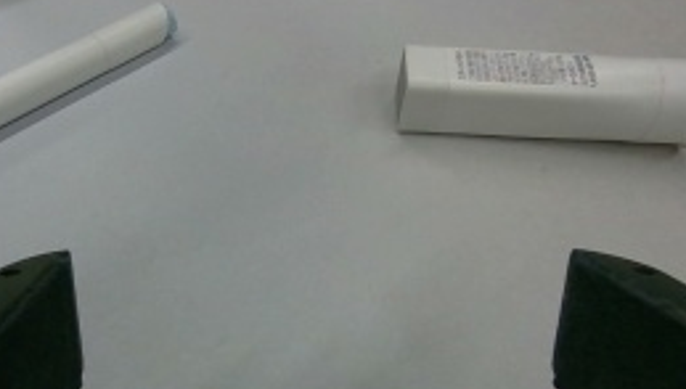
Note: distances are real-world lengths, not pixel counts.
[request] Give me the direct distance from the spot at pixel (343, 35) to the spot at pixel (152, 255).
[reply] ~4.4 inches
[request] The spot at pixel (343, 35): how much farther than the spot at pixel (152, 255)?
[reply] ~2.7 inches
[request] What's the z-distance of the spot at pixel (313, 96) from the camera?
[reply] ~7.6 inches
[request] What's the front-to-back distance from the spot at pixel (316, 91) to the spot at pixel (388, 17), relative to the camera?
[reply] ~1.2 inches
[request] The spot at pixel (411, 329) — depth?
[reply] ~5.6 inches
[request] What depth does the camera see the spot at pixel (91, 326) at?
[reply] ~5.2 inches
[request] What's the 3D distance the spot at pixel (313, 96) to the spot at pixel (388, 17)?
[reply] ~2.1 inches
